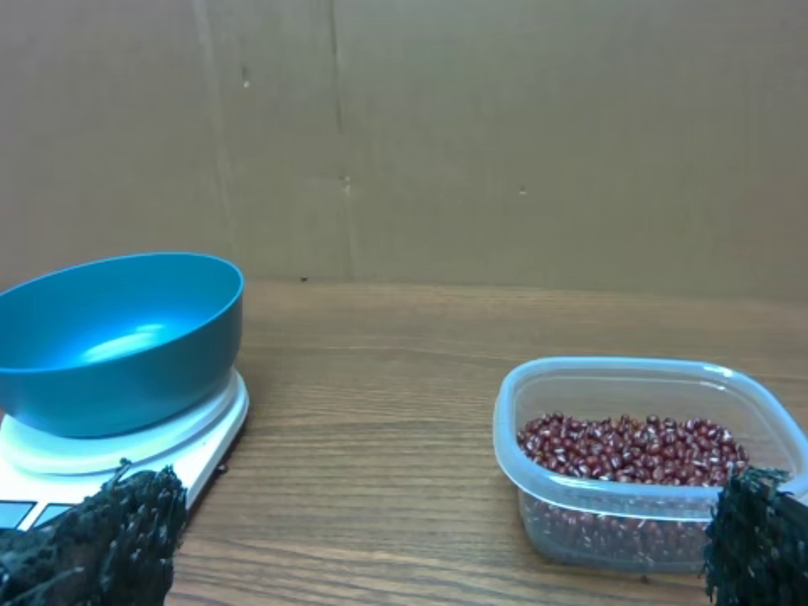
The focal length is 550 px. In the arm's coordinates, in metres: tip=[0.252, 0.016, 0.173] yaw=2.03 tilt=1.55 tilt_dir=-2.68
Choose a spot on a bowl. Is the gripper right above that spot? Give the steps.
Bowl: pixel (74, 337)
Where the gripper would land: below the picture
Offset right in the picture ~ -0.282 m
Offset up in the picture ~ 0.278 m
Picture right, in the arm's axes = (cos(yaw), sin(yaw)) = (cos(2.03), sin(2.03)) = (-0.443, 0.896)
Picture up, in the arm's axes = (-sin(yaw), cos(yaw)) = (-0.896, -0.443)
Move = offset right * picture right + offset up * picture up = -0.282 * (-0.443, 0.896) + 0.278 * (-0.896, -0.443) = (-0.124, -0.376) m
Target = tip + move = (0.252, 0.016) + (-0.124, -0.376) = (0.128, -0.360) m
Length of the move = sqrt((-0.124)**2 + (-0.376)**2) = 0.396 m
Lined up (within 0.02 m)? 0.396 >= 0.02, so no
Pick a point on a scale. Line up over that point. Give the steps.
Scale: pixel (32, 472)
Where the gripper would land: below the picture
Offset right in the picture ~ -0.249 m
Offset up in the picture ~ 0.171 m
Picture right, in the arm's axes = (cos(yaw), sin(yaw)) = (cos(2.03), sin(2.03)) = (-0.443, 0.896)
Picture up, in the arm's axes = (-sin(yaw), cos(yaw)) = (-0.896, -0.443)
Move = offset right * picture right + offset up * picture up = -0.249 * (-0.443, 0.896) + 0.171 * (-0.896, -0.443) = (-0.043, -0.299) m
Target = tip + move = (0.252, 0.016) + (-0.043, -0.299) = (0.209, -0.283) m
Length of the move = sqrt((-0.043)**2 + (-0.299)**2) = 0.302 m
Lined up to begin with (within 0.02 m)? 0.302 >= 0.02, so no
